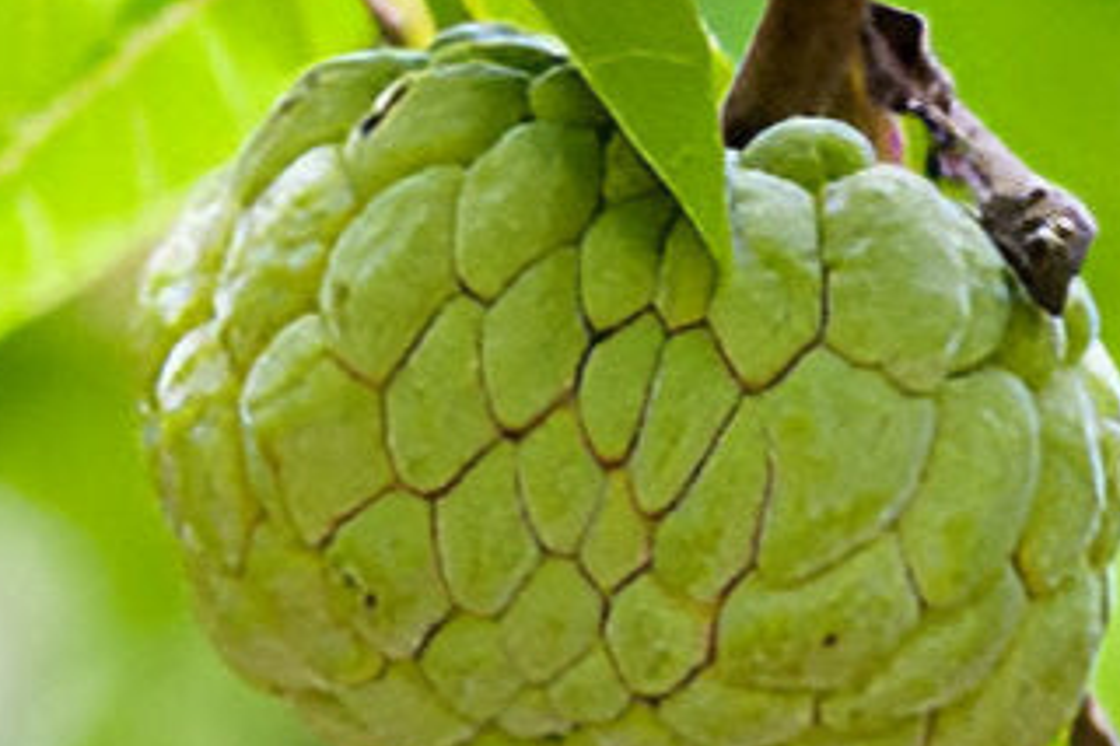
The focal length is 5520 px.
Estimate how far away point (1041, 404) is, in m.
0.471
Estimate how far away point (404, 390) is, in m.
0.462
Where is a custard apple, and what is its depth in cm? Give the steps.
Pixel: (628, 453)
Opposite edges: (145, 292), (1104, 607)
Size in the image = sqrt((1104 - 145)^2 + (607 - 292)^2) = 1009 px
Actual size ≈ 8.5 cm
Distance from the camera = focal length * actual size / size in the image = 5520 * 8.5 / 1009 = 46.5 cm
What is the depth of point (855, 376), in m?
0.459
